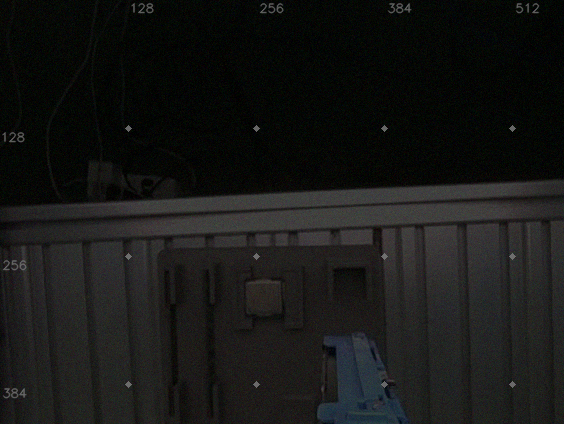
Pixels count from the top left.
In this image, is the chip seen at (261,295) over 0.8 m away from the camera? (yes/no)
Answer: no
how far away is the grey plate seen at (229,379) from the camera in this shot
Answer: 0.483 m
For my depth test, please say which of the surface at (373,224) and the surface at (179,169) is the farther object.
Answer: the surface at (179,169)
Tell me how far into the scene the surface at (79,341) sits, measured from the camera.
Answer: 0.510 m
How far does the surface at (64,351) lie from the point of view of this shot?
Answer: 0.511 m
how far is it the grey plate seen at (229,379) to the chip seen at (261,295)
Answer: 0.088 m
